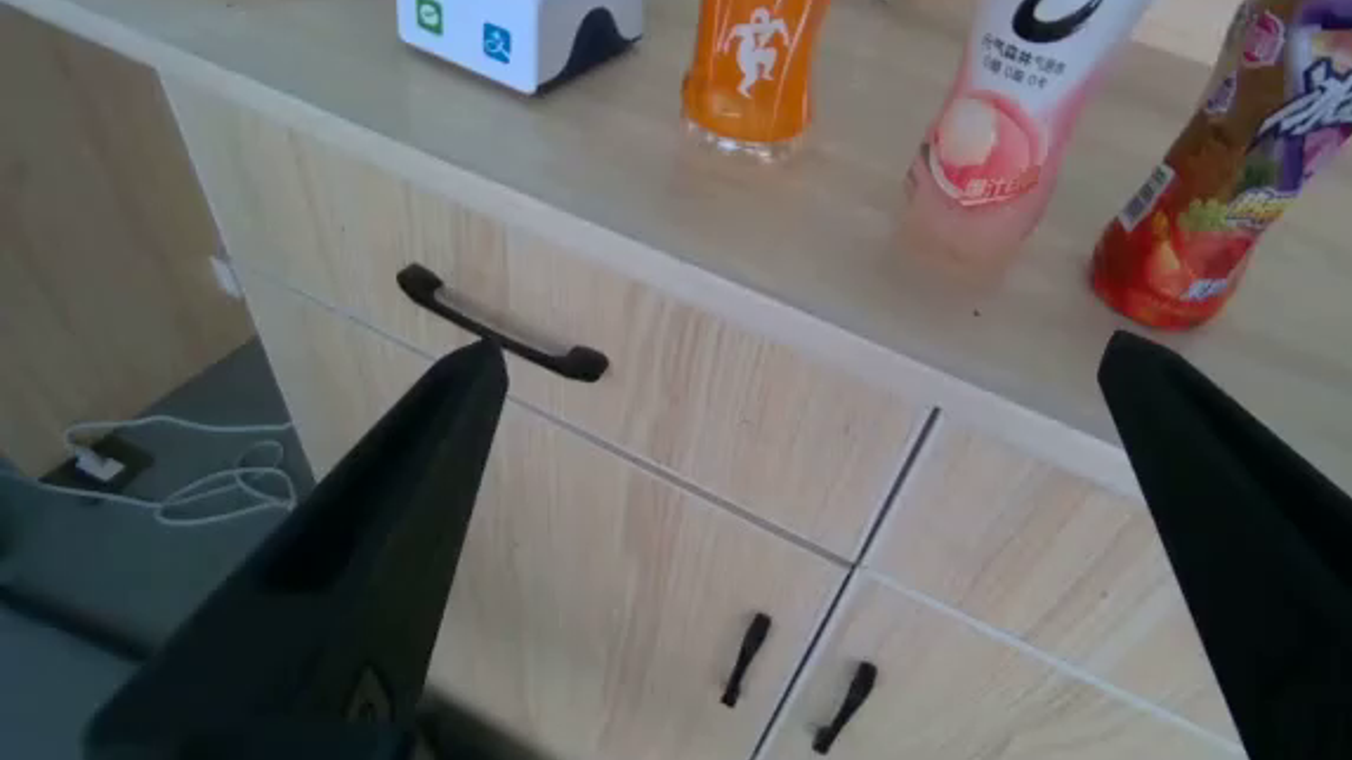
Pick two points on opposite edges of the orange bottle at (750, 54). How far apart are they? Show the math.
Real size ≈ 5.8 cm
Edge pixels: (694, 45), (813, 66)
Apparent size = √((813 − 694)² + (66 − 45)²) = 121 px
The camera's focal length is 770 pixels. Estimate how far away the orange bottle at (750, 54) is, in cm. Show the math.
Depth = focal length × real size ÷ apparent size = 770 × 5.8 ÷ 121 = 36.9 cm
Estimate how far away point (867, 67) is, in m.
0.518
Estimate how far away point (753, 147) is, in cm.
39.3
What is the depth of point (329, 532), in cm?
8.3
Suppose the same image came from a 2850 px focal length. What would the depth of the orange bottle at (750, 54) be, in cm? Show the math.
Depth = focal length × real size ÷ apparent size = 2850 × 5.8 ÷ 121 = 136.6 cm
